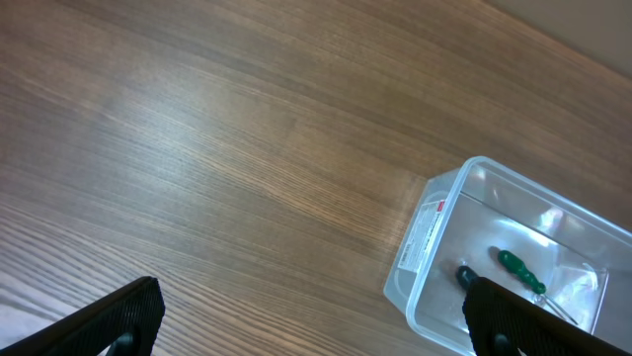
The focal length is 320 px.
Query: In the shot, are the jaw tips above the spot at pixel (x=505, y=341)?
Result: Yes.
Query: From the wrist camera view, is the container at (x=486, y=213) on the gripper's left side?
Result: No.
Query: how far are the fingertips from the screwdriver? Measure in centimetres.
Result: 40.3
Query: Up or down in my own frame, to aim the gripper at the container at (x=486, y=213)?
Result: down
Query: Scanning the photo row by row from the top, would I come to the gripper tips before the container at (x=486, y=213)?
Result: No.
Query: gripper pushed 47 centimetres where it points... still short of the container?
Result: No.
